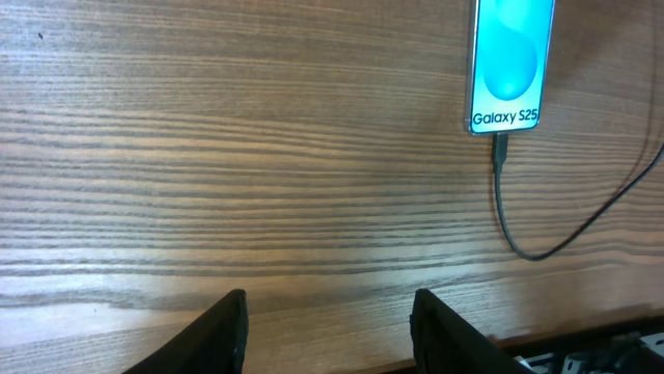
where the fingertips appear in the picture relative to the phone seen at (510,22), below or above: Below
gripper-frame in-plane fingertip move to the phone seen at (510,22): Right: 14 centimeters / up: 7 centimeters
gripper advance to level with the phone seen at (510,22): 21 centimeters
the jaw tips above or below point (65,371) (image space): Above
